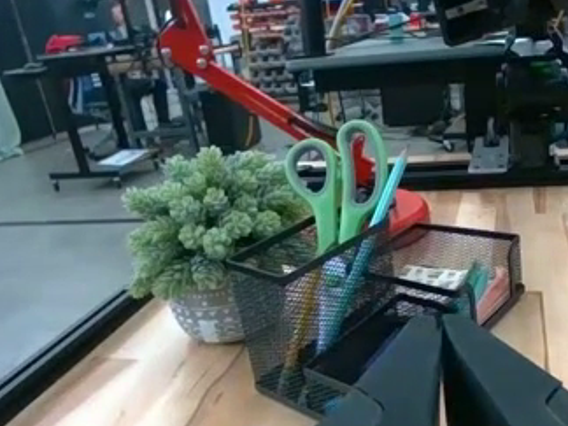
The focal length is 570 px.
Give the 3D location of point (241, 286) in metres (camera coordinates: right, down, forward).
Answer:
(-0.026, 0.047, 0.370)

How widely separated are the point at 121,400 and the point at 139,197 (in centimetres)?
14.2

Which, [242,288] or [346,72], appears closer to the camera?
[242,288]

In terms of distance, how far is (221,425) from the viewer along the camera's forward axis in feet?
1.184

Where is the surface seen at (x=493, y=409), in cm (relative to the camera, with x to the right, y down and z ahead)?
(2.6, 2.4, 6.6)

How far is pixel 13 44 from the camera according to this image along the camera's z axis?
4.586 metres

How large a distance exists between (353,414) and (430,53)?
101.7cm

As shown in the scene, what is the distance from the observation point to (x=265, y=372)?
0.385m

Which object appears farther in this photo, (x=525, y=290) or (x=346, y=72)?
(x=346, y=72)

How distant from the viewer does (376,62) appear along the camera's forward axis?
1.048 metres

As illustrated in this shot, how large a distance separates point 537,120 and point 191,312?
48.2cm

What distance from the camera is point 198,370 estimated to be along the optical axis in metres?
0.420

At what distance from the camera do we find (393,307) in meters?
0.404

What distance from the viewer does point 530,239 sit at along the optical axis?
0.518 m

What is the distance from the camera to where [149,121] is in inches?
165.59

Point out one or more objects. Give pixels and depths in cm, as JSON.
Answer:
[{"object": "organizer", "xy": [381, 298], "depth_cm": 40.7}, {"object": "teal pen", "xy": [390, 193], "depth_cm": 40.8}]

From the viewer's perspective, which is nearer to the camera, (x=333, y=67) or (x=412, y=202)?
(x=412, y=202)

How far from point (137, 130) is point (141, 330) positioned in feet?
12.536
